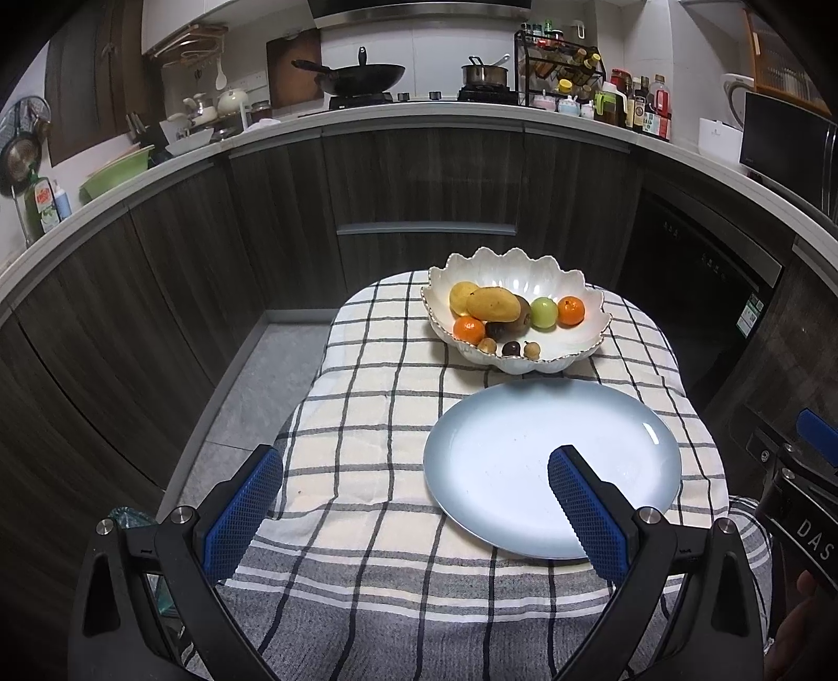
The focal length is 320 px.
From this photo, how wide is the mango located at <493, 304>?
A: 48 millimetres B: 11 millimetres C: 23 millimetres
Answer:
A
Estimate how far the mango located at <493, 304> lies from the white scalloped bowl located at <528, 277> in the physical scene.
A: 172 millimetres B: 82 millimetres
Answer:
A
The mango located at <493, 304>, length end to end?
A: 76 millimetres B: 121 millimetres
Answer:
A
